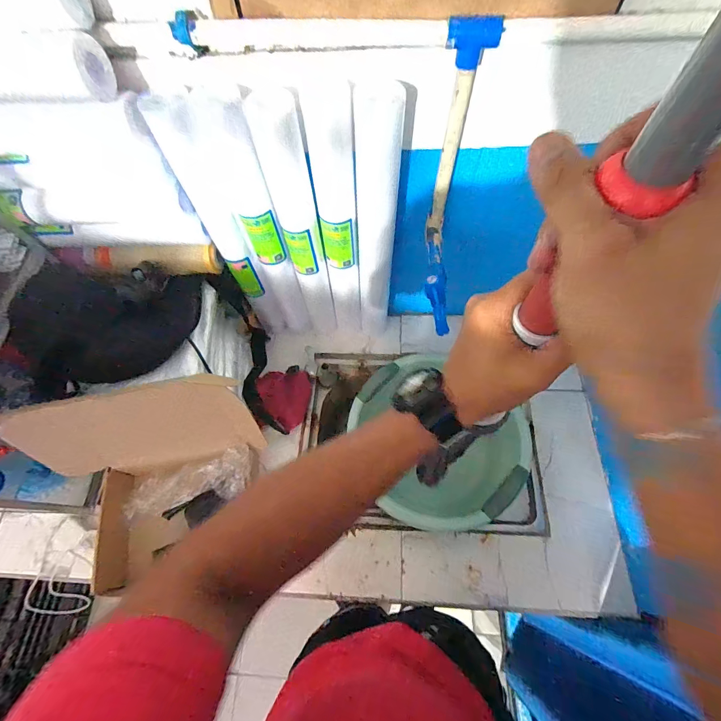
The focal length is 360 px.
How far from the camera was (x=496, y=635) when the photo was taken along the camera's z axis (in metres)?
1.236

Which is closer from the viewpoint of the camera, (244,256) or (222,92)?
(222,92)

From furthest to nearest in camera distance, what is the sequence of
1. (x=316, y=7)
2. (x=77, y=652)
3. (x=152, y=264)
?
(x=152, y=264) > (x=316, y=7) > (x=77, y=652)

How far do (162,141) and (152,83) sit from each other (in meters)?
0.065

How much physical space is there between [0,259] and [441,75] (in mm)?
704

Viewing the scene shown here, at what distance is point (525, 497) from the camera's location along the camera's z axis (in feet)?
2.245

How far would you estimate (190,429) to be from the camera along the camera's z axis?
2.208 feet

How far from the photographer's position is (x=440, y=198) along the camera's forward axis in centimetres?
55.5

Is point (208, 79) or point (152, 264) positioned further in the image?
point (152, 264)

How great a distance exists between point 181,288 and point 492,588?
2.558 ft

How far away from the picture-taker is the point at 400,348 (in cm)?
84.4

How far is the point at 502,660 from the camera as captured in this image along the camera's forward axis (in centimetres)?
120.4

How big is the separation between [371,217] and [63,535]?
826mm

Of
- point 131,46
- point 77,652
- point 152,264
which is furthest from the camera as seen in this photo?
point 152,264

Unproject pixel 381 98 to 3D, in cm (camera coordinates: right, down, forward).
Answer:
(2.4, -30.4, 41.8)

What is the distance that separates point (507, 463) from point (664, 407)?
0.573 meters

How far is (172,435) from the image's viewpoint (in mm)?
677

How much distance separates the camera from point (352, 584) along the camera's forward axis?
0.646 metres

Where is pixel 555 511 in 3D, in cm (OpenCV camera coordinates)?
(36.3, 28.2, 67.1)

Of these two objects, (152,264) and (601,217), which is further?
(152,264)

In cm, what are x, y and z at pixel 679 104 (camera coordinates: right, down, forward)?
(11.0, -8.8, 12.4)

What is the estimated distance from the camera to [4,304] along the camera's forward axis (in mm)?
572

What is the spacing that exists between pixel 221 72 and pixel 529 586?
0.899 m
